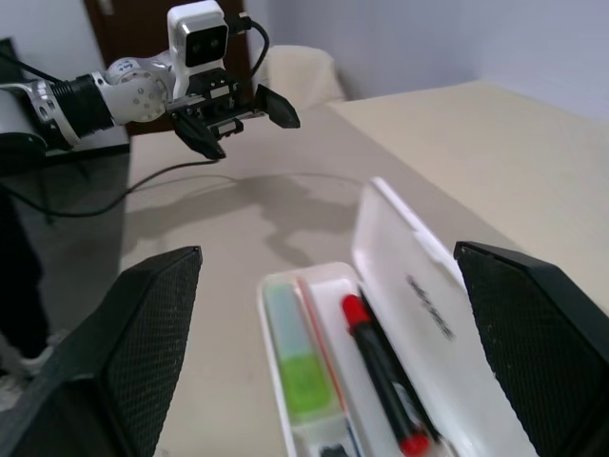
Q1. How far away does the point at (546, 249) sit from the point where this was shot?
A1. 366 mm.

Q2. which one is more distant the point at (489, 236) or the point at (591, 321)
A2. The point at (489, 236).

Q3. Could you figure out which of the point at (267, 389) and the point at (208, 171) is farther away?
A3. The point at (208, 171).

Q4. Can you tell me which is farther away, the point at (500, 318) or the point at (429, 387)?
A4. The point at (429, 387).

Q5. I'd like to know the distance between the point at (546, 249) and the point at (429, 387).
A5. 217 mm.

